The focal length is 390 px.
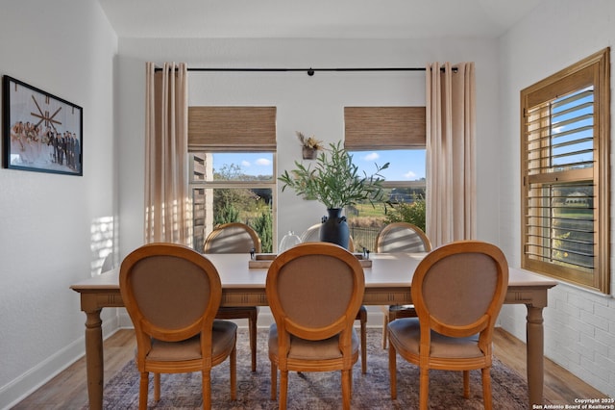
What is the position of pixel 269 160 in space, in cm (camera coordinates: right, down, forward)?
(-37, -44, 376)

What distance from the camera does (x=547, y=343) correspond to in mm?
2916

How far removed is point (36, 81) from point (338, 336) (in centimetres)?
246

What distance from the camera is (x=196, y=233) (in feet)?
12.3

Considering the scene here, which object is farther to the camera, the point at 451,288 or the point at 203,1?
the point at 203,1

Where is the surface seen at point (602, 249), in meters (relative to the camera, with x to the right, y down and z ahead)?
(1.84, 0.28, 2.40)

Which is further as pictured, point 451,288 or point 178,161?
point 178,161

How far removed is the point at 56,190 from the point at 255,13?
213cm

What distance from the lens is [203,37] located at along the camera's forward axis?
3.65m

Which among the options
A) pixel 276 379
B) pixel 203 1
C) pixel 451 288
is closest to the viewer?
pixel 451 288

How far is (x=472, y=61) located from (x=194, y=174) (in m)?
2.89

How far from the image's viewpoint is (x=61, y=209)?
2738mm

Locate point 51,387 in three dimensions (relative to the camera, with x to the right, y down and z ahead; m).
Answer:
(-1.62, 1.15, 2.44)

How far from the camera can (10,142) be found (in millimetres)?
2240

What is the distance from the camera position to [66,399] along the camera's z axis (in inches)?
89.7

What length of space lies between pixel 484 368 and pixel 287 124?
261cm

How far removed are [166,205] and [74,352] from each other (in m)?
1.36

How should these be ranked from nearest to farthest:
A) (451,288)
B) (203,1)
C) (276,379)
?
(451,288) < (276,379) < (203,1)

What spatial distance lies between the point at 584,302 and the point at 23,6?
4.05 metres

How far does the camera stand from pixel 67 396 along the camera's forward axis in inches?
91.6

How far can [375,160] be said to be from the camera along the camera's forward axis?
376 centimetres

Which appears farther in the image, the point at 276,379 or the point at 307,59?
the point at 307,59

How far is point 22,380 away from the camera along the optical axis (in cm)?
232
